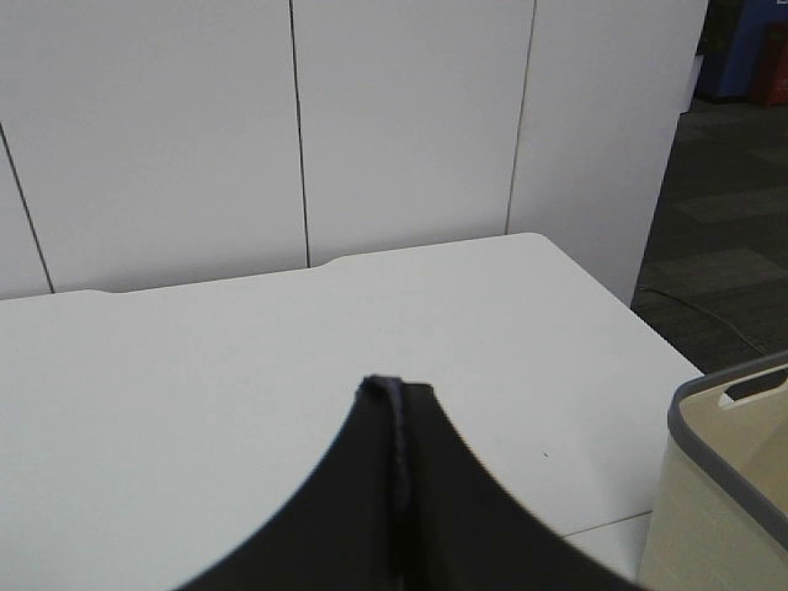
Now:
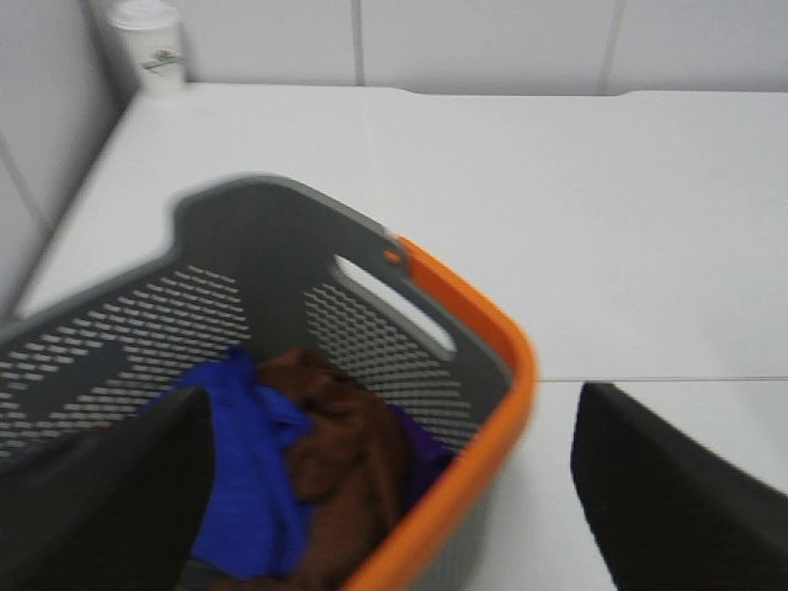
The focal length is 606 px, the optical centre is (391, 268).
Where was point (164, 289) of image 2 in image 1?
out of view
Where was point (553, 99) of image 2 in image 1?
[255, 279]
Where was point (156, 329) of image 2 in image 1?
out of view
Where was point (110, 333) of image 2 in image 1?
out of view
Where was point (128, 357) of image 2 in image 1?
out of view
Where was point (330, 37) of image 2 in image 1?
[4, 252]
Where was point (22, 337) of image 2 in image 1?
out of view
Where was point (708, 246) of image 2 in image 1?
hidden
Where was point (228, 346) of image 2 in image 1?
out of view
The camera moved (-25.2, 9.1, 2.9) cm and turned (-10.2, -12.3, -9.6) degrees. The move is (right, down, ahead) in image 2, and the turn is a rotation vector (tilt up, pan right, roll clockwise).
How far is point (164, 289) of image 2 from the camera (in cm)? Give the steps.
Match in image 1: out of view, so can't triangulate
Depth by eye: about 43.2 cm
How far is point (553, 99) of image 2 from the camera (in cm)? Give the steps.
Match in image 1: (255, 279)
Lens distortion: small
Without the rotation = (255, 279) rotated by (10.2, 12.3, 9.6) degrees = (395, 159)
Parallax in x = 395 - 553 = -158 px
Pixels from centre = 395 - 391 = 4 px
Depth = (focal length * move right - pixels from centre * move ahead) / parallax = (606 * (-25.2) - 4 * 2.9) / (-158) = (-15271.2 - 11.6) / (-158) = -15282.8 / (-158) = 96.7 cm
